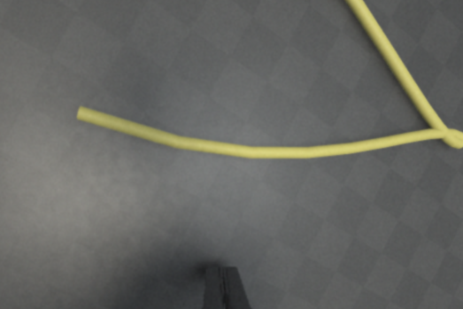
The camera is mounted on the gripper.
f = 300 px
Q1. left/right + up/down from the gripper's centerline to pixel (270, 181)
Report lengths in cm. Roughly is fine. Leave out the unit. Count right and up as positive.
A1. 2, 4

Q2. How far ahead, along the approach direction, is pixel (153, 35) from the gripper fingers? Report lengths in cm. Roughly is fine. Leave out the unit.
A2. 2

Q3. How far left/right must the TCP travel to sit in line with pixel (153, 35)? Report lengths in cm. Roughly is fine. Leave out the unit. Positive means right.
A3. -3

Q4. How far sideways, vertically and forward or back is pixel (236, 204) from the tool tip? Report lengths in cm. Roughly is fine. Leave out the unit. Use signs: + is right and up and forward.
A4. 1, 3, 1

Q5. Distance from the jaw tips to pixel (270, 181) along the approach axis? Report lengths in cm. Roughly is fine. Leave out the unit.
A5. 2

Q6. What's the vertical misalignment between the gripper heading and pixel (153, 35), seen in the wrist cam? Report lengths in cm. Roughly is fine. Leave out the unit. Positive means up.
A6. 9

